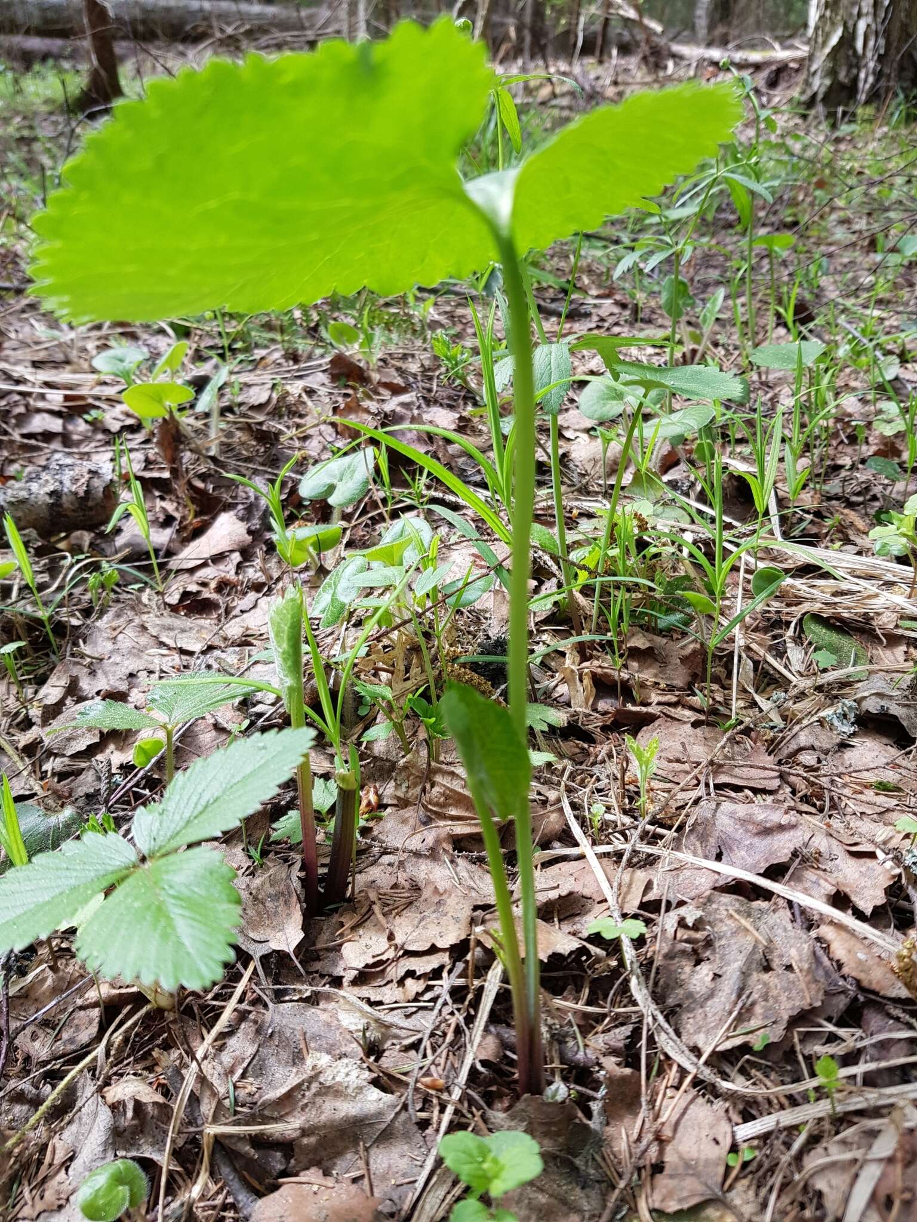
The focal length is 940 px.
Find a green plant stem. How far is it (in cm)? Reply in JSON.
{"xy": [520, 639], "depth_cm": 14.5}
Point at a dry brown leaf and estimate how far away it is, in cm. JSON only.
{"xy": [737, 971], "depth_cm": 18.2}
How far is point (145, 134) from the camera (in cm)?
11.4
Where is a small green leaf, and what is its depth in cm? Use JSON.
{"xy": [220, 790], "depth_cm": 17.3}
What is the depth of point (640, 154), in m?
0.136
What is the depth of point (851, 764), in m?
0.229
